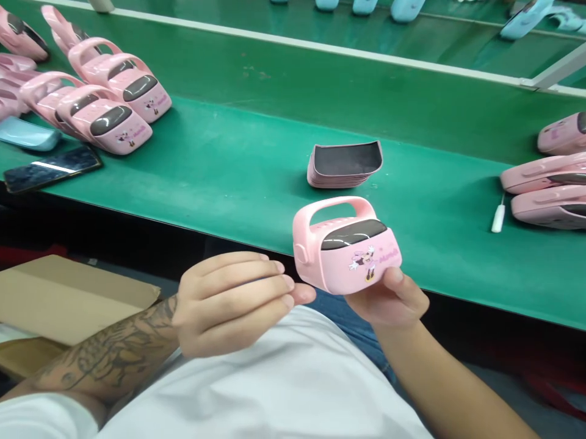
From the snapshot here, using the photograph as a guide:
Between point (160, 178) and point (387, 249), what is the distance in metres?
0.410

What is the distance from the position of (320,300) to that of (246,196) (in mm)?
337

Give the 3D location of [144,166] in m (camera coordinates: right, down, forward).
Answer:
(-0.300, -0.143, 0.356)

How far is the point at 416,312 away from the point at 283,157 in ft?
1.247

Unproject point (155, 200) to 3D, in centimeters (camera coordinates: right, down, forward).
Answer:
(-25.9, -4.6, 33.2)

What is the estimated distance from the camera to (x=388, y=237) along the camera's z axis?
20.7 centimetres

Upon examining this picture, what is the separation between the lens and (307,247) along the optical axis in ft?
0.589

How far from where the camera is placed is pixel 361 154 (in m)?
0.328

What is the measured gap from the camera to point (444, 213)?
15.73 inches

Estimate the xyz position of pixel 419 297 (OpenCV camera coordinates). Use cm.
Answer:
(11.9, 9.9, 19.9)

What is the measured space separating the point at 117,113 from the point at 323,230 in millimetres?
440

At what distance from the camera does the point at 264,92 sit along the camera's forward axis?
47.2 centimetres

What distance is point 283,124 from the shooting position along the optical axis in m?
0.437

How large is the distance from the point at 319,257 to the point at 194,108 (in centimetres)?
52.9

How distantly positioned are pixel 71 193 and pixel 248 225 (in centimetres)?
35.1

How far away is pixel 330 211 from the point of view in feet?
1.124

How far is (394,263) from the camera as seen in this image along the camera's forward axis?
0.207 m

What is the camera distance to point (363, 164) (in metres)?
0.328
